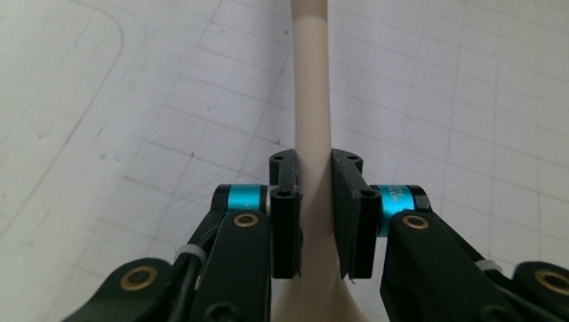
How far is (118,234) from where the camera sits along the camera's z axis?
0.403 ft

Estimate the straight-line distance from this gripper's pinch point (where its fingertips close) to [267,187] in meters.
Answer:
0.03

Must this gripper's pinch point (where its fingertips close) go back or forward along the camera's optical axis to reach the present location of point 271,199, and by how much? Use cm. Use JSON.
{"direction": "back", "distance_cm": 3.9}

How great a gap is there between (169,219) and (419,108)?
0.452 feet

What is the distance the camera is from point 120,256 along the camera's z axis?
0.393 feet

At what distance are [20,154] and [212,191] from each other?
0.09 meters

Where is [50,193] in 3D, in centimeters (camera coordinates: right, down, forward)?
(-10.2, 1.4, 12.6)

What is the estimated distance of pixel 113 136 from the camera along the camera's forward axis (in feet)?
0.45

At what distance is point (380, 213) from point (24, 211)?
0.471 ft

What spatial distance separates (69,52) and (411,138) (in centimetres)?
18.3

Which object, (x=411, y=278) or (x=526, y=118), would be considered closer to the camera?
(x=411, y=278)

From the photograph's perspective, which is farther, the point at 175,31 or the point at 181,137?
the point at 175,31

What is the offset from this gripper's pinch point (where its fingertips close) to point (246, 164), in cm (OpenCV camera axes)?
(-2.8, -0.6, 2.4)

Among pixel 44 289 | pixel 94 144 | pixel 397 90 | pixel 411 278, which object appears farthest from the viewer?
pixel 397 90

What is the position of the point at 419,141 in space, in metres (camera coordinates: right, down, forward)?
(0.070, -0.010, 0.150)

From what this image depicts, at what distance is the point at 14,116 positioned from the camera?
137mm

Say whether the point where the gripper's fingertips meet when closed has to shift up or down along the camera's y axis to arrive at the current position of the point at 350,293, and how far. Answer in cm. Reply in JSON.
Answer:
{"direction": "down", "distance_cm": 4.3}

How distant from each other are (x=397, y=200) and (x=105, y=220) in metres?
0.12

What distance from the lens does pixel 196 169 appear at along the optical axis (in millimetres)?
135

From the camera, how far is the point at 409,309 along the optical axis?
65 millimetres

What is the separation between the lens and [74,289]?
115 millimetres

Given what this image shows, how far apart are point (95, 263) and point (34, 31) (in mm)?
129

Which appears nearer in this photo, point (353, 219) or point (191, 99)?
point (353, 219)

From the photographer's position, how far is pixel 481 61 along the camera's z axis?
0.565ft

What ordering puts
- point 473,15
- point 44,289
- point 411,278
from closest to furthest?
1. point 411,278
2. point 44,289
3. point 473,15

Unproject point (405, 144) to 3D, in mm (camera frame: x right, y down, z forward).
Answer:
(62, -9, 149)

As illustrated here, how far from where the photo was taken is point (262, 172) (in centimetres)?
13.7
